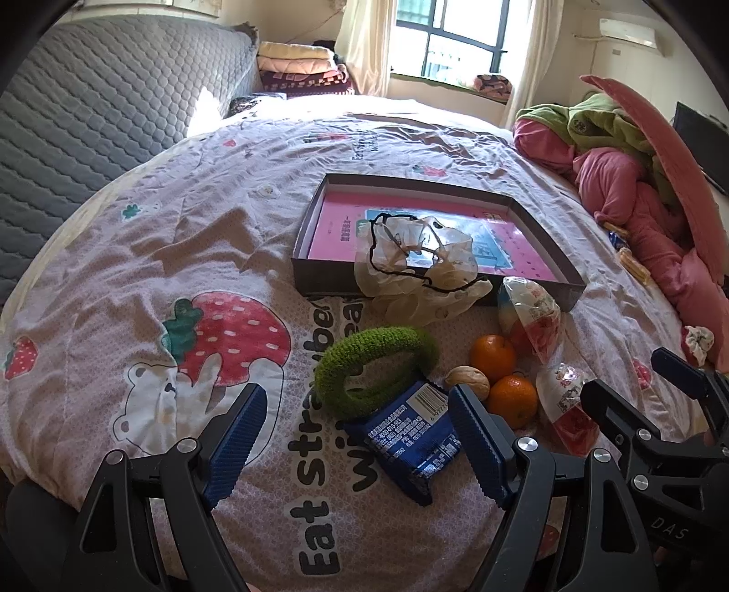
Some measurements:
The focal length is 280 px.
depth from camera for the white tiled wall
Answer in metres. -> I don't see any white tiled wall in this image.
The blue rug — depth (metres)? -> The camera can't see the blue rug from here.
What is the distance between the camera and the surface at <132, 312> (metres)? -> approximately 0.189m
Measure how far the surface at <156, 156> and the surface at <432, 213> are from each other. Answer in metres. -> approximately 0.768m
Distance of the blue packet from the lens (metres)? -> approximately 0.141m
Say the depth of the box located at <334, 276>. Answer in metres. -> approximately 0.231m
